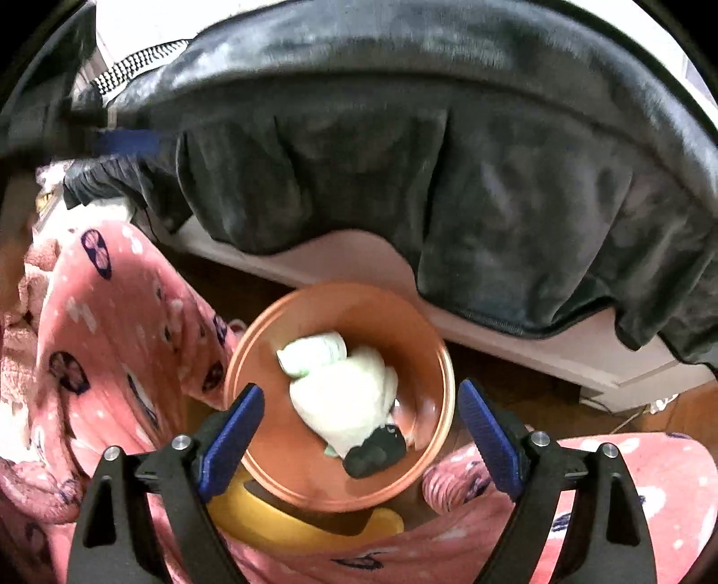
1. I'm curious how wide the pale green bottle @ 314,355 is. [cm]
Roughly 4.2 cm
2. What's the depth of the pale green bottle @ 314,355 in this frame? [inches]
Roughly 13.6 in
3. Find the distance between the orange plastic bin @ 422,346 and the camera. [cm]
Roughly 29.2 cm
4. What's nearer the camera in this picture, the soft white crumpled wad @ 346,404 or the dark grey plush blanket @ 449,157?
The dark grey plush blanket
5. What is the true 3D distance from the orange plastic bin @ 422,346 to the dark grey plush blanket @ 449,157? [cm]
Roughly 20.8 cm
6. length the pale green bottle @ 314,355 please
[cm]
Roughly 8.9 cm
